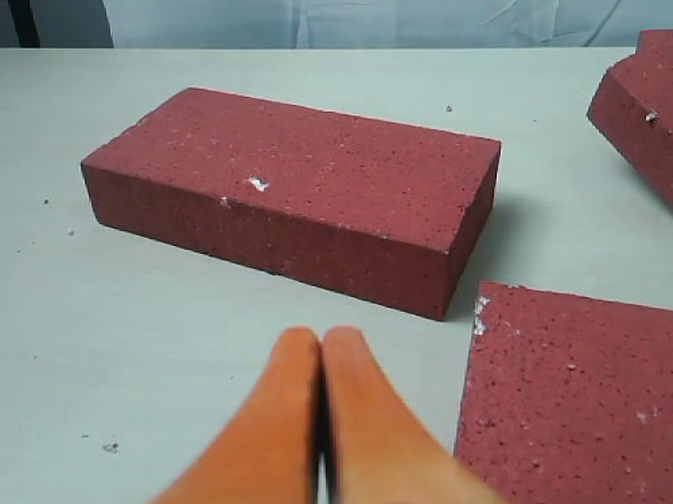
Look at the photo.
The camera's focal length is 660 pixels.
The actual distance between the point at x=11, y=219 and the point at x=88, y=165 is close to 8 cm.
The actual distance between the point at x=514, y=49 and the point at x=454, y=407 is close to 45 cm.
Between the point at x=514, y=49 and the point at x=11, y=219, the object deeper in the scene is the point at x=514, y=49.
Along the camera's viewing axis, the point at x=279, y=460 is 8 cm out.
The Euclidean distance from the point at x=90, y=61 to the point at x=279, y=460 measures 67 cm.
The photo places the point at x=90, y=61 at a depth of 66 cm.
